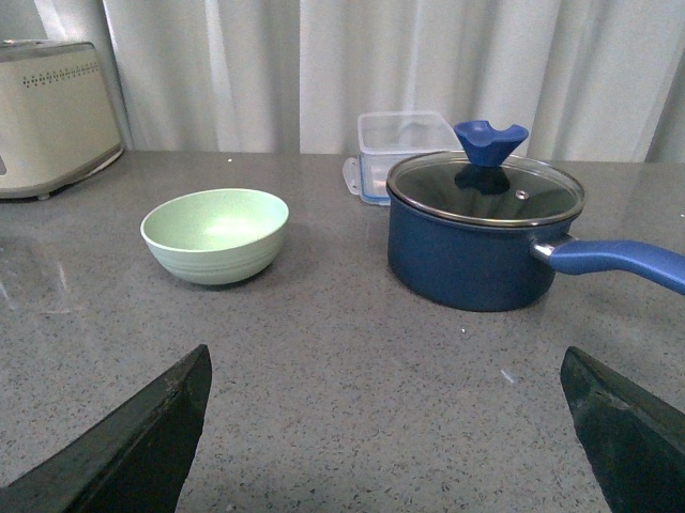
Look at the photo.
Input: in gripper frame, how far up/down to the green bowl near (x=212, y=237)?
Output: Shift 0.132 m down.
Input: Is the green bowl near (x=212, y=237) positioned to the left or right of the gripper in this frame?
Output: Left, no doubt.
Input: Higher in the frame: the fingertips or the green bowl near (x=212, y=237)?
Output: The green bowl near (x=212, y=237) is higher in the frame.
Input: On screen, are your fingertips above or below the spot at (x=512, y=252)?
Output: In the photo, the fingertips are below the spot at (x=512, y=252).
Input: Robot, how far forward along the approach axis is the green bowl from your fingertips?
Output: 0.322 m ahead.
